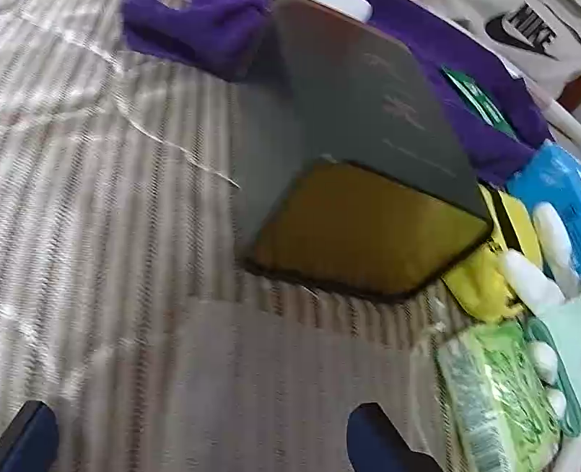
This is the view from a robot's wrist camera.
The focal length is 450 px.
distance camera to the surface at 318,193 = 0.130m.
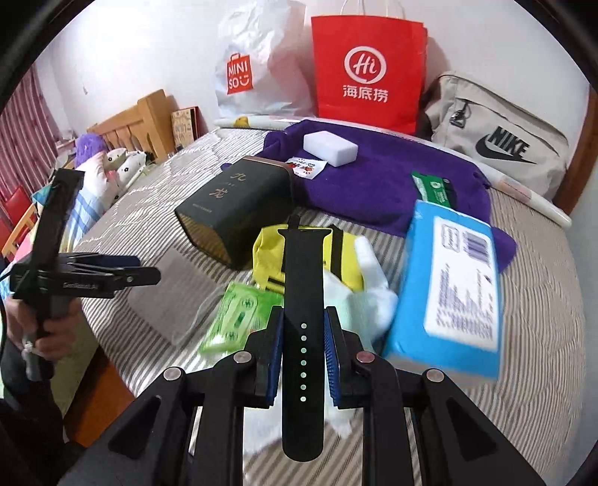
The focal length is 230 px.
distance camera to the surface at 370,255 = 0.185m.
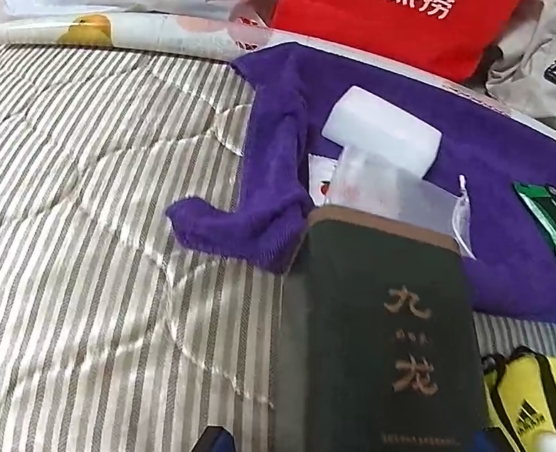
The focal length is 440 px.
distance camera to the surface at 328,355 = 0.149m.
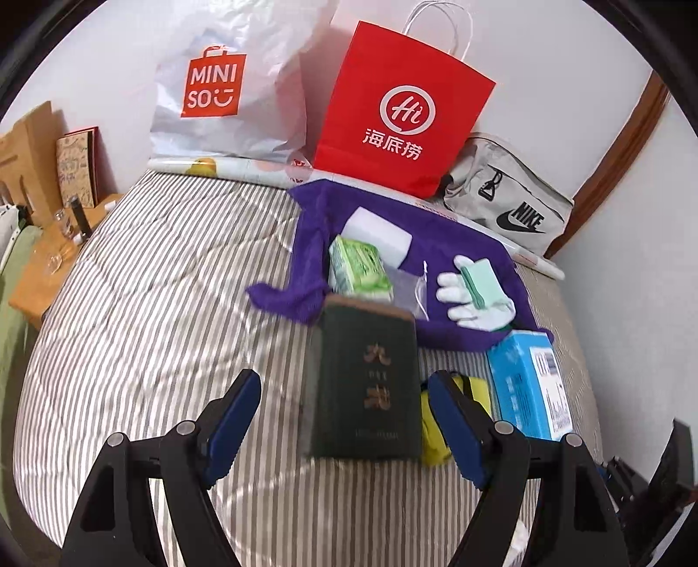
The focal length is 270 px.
distance camera to the surface at 468,122 = 0.324m.
